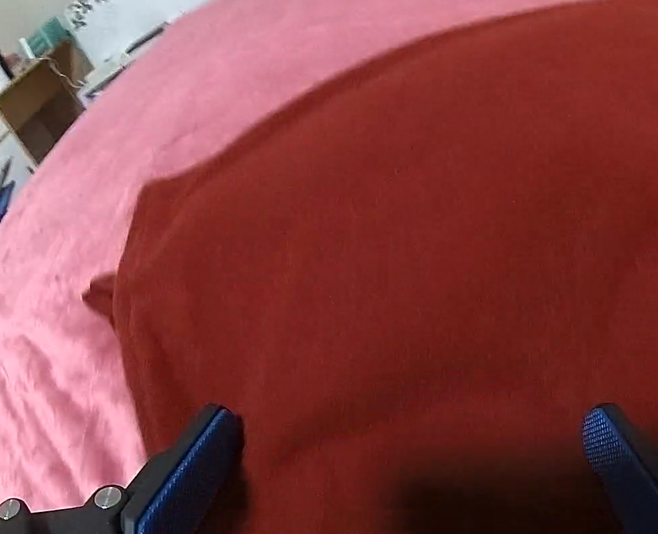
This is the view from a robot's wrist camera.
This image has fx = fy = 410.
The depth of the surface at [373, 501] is 10.2 cm.
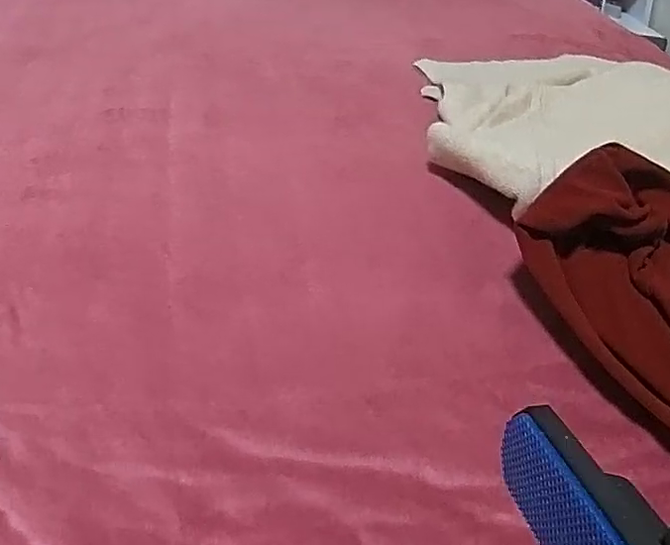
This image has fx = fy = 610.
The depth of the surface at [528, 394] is 36.1 cm.
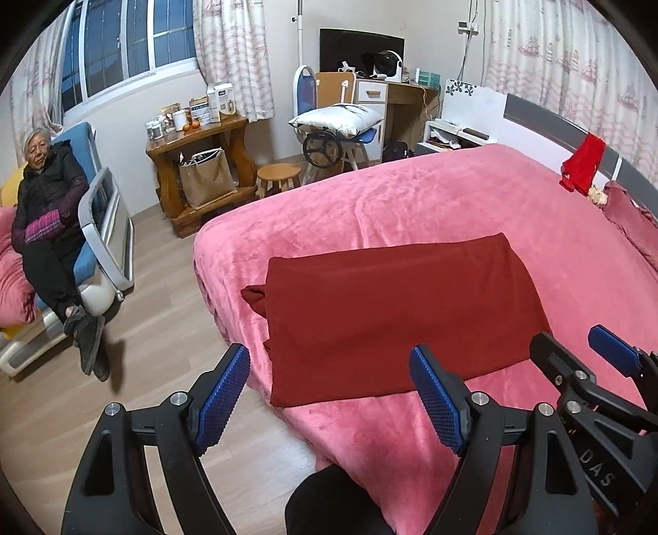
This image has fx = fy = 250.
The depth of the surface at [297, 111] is 102.1 cm.
